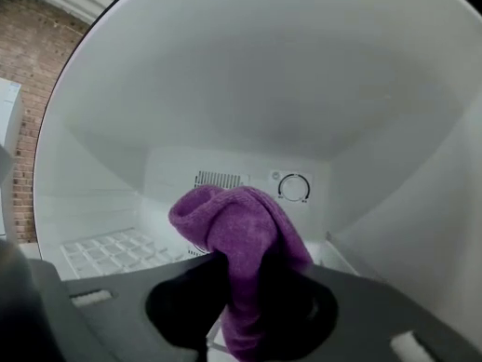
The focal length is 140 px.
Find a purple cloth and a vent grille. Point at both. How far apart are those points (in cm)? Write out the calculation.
Purple cloth: at (238, 222), depth ≈ 9.0 cm
Vent grille: at (226, 181), depth ≈ 20.8 cm
Gap in the image plane ≈ 3.8 cm
Depth gap = 20.8 - 9.0 = 11.8 cm
Total distance = √(gap in the image plane² + depth gap²) = √(3.8² + 11.8²) = 12.4 cm
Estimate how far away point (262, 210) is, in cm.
9.2
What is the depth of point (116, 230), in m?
0.207
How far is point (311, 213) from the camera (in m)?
0.189
